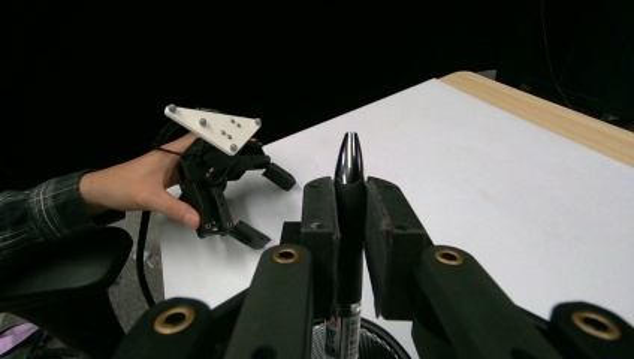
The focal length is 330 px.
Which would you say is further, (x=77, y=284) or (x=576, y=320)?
(x=77, y=284)

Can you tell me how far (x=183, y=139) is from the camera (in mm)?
353

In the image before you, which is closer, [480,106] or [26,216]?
[26,216]

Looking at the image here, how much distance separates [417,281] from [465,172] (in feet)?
1.171

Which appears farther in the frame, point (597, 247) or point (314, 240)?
point (597, 247)

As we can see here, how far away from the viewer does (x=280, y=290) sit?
0.061 m

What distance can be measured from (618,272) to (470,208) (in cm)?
12.6

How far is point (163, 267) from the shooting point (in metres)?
0.362

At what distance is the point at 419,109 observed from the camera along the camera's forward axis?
1.682ft

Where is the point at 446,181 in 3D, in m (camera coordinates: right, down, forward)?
(0.155, 0.001, 0.384)

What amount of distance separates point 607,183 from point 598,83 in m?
1.363

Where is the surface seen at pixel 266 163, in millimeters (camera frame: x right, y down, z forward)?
(-61, -21, 408)

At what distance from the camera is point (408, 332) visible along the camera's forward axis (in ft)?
0.864

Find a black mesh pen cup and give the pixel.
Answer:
[374,340]

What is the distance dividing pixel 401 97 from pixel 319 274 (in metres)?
0.519

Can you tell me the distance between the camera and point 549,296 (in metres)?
0.266

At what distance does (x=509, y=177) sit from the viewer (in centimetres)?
37.2

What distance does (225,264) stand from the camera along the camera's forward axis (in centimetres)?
35.1
